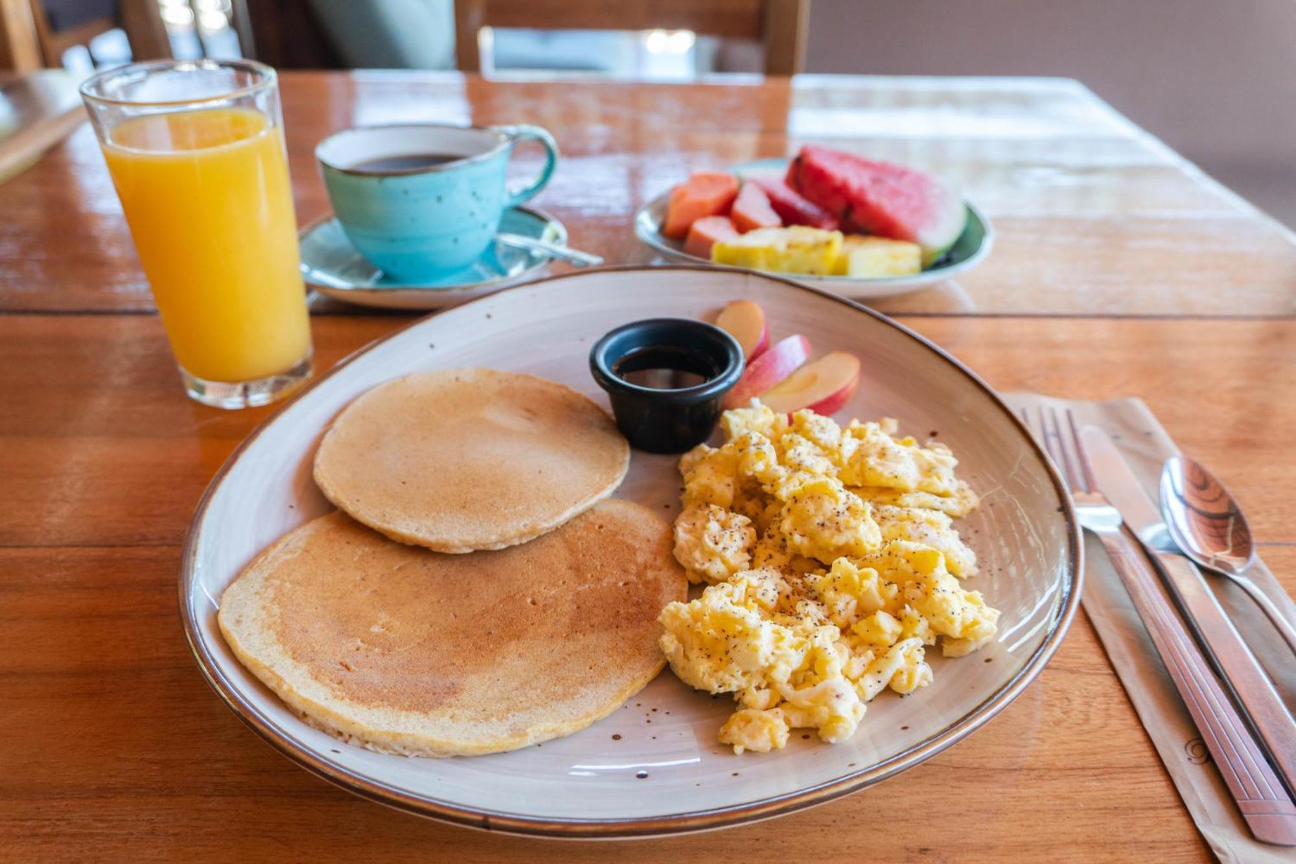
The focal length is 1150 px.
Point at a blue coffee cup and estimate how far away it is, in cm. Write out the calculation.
Pixel: (424, 191)
Edges: (333, 204), (551, 173)
Size in pixels = √((551 − 333)² + (204 − 173)²) = 220 px
True size ≈ 10.7 cm
Distance = focal length × true size ÷ size in pixels = 1150 × 10.7 ÷ 220 = 55.9 cm
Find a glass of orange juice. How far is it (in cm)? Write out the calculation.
Pixel: (211, 218)
Edges: (167, 63), (263, 402)
Size in pixels = √((263 − 167)² + (402 − 63)²) = 352 px
True size ≈ 14.4 cm
Distance = focal length × true size ÷ size in pixels = 1150 × 14.4 ÷ 352 = 47.0 cm
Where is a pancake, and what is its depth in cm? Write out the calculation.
Pixel: (455, 629)
Edges: (225, 641), (684, 594)
Size in pixels = √((684 − 225)² + (641 − 594)²) = 461 px
True size ≈ 15.0 cm
Distance = focal length × true size ÷ size in pixels = 1150 × 15.0 ÷ 461 = 37.4 cm
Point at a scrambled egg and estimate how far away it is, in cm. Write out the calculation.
Pixel: (819, 571)
Edges: (741, 750), (881, 420)
Size in pixels = √((881 − 741)² + (750 − 420)²) = 358 px
True size ≈ 12.2 cm
Distance = focal length × true size ÷ size in pixels = 1150 × 12.2 ÷ 358 = 39.2 cm
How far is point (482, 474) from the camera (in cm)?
43.2
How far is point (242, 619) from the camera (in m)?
0.365
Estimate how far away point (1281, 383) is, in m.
0.520
